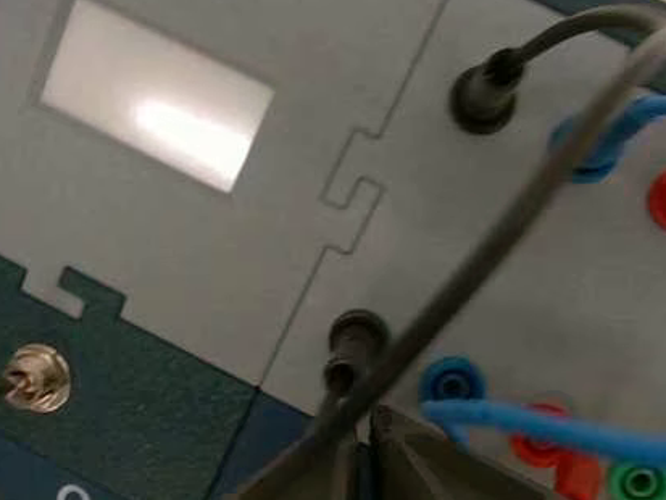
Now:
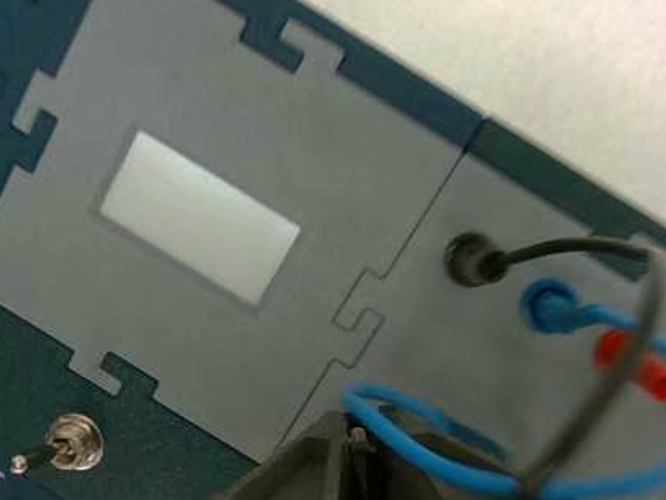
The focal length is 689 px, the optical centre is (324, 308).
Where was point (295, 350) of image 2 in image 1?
[281, 240]
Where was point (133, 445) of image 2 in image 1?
[103, 376]
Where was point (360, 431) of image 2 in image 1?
on the gripper
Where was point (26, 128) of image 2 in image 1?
out of view
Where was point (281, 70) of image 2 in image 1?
out of view
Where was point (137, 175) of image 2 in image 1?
[80, 49]
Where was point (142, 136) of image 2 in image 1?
[81, 1]
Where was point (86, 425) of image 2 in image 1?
[47, 355]
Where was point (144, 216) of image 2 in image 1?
[90, 98]
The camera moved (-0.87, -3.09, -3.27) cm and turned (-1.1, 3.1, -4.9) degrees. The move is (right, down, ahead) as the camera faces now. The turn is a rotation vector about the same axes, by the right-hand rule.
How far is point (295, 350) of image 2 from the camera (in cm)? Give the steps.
Same point in image 1: (281, 240)
Lens distortion: small
With the camera's turn undone = (281, 240) rotated by (1.1, -3.1, 4.9) degrees = (250, 221)
Shift in y = 221 − 350 = -129 px
Pixels from centre = 221 − 308 = -87 px
Depth = (focal length × move down − pixels from centre × move ahead) ÷ shift = (689 × (-3.09) − (-87) × (-3.27)) ÷ (-129) = (-2129.01 − 284.49) ÷ (-129) = -2413.5 ÷ (-129) = 18.7 cm
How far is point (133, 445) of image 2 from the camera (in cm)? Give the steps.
Same point in image 1: (103, 376)
Lens distortion: small
With the camera's turn undone = (103, 376) rotated by (1.1, -3.1, 4.9) degrees = (57, 343)
Shift in y = 343 − 445 = -102 px
Pixels from centre = 343 − 308 = 35 px
Depth = (focal length × move down − pixels from centre × move ahead) ÷ shift = (689 × (-3.09) − 35 × (-3.27)) ÷ (-102) = (-2129.01 − (-114.45)) ÷ (-102) = -2014.56 ÷ (-102) = 19.8 cm
